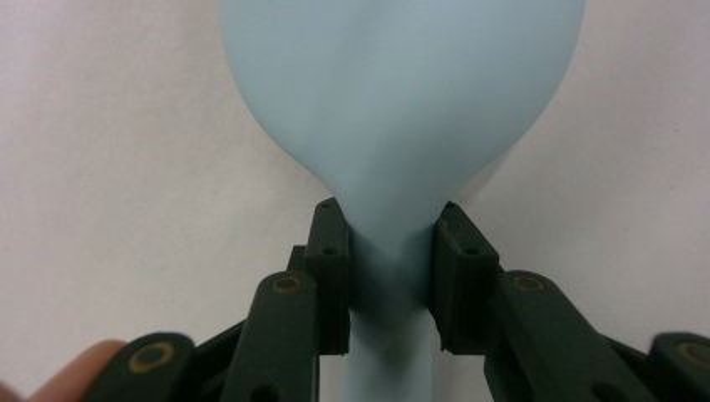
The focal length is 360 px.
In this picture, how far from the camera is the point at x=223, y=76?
0.117 m
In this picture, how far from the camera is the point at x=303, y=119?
0.073 m
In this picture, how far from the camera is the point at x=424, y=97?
0.068 m
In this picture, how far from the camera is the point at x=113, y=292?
0.141 m
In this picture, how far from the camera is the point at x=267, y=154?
0.121 m
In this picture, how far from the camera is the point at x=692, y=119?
0.105 m
